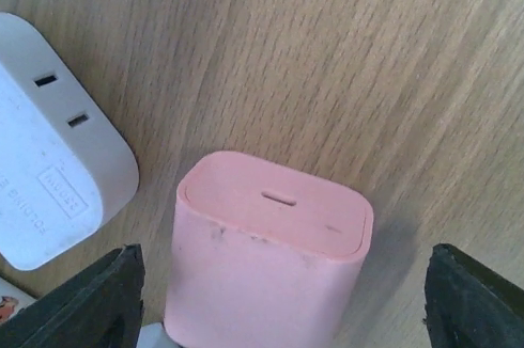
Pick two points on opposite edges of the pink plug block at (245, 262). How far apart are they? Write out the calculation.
Physical size ≈ 3.9 cm
Edge pixels: (172, 238), (348, 297)
Size in pixels = √((348 − 172)² + (297 − 238)²) = 186 px
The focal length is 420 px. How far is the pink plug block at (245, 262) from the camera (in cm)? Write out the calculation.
Depth = focal length × physical size ÷ size in pixels = 420 × 3.9 ÷ 186 = 8.8 cm
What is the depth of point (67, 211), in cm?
10.9
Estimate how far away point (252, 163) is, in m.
0.10
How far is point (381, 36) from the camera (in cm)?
8.8
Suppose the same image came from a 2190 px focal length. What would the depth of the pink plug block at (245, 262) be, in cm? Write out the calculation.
Depth = focal length × physical size ÷ size in pixels = 2190 × 3.9 ÷ 186 = 45.9 cm
